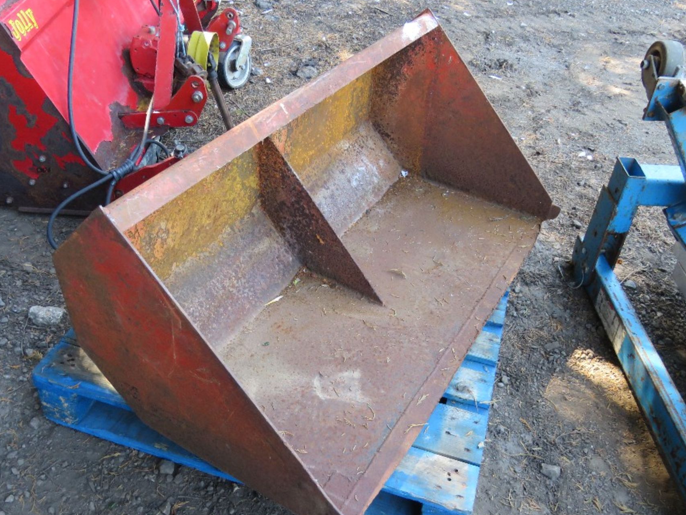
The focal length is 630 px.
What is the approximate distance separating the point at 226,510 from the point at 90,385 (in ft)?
2.16

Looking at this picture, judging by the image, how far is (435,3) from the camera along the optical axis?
658 centimetres

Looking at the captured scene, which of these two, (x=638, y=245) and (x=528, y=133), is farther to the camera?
(x=528, y=133)

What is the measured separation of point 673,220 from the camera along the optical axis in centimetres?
274

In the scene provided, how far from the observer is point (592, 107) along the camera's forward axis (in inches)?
207

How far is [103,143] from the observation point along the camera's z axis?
3185mm

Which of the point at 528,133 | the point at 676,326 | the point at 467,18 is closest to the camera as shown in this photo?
the point at 676,326

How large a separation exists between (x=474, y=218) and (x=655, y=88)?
3.09ft

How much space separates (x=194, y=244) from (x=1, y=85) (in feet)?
4.72

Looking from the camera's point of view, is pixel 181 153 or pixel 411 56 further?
pixel 181 153

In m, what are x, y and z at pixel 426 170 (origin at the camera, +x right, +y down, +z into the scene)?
(0.43, -0.44, 3.22)

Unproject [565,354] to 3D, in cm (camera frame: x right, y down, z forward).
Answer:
(108, 47, 307)

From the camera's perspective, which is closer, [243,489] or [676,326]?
[243,489]

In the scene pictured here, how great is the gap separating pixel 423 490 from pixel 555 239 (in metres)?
2.16

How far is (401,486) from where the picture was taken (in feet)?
6.71

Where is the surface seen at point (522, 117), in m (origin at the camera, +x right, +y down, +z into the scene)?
(1.43, -1.11, 5.00)

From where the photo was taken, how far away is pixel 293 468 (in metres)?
1.71

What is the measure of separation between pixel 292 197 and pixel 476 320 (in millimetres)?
860

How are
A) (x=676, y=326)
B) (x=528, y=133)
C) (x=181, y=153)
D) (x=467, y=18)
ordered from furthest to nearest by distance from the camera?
(x=467, y=18)
(x=528, y=133)
(x=181, y=153)
(x=676, y=326)

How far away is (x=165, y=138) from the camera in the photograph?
4077 mm

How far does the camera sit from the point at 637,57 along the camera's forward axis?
614 cm

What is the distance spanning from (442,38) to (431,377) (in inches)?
63.2

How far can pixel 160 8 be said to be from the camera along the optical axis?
3277 millimetres
